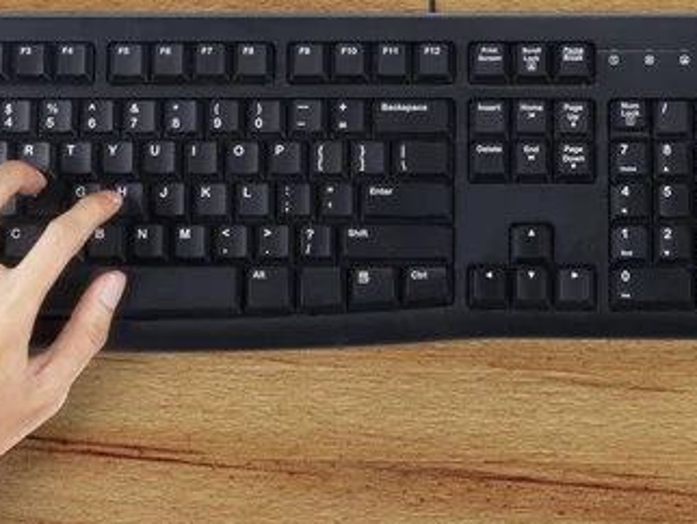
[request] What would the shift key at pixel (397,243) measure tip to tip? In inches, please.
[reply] 2.0 inches.
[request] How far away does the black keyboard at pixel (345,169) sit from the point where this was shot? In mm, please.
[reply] 820 millimetres.
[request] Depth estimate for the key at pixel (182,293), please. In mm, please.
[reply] 815 millimetres.
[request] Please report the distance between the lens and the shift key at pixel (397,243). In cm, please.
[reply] 81.7 centimetres.
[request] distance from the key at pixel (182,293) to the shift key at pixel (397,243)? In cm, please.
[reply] 10.1 centimetres.
